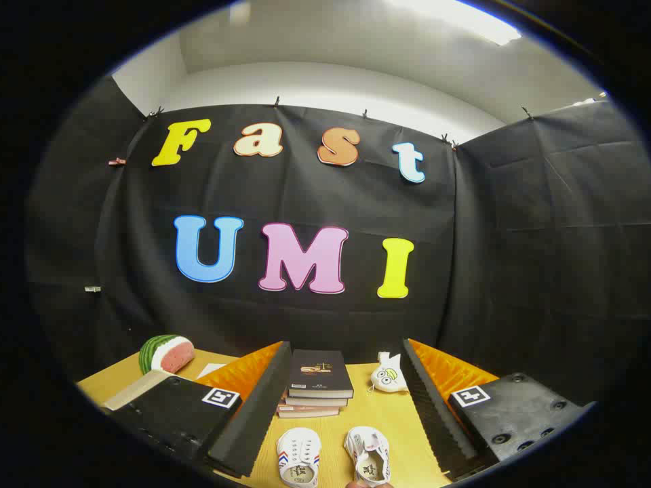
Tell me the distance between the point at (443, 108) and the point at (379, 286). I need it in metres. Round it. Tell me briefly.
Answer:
The 3D distance between the point at (443, 108) and the point at (379, 286) comes to 1.58 m.
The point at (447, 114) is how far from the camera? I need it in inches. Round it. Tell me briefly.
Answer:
Looking through the camera, the point at (447, 114) is about 48 in away.
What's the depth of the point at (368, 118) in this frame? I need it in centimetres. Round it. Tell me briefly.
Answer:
The estimated depth of the point at (368, 118) from the camera is 108 cm.
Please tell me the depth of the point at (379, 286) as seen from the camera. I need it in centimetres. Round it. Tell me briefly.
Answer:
In this image, the depth of the point at (379, 286) is roughly 98 cm.
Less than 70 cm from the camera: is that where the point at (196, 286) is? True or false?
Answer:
False.
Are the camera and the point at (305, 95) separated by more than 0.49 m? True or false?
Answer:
True.
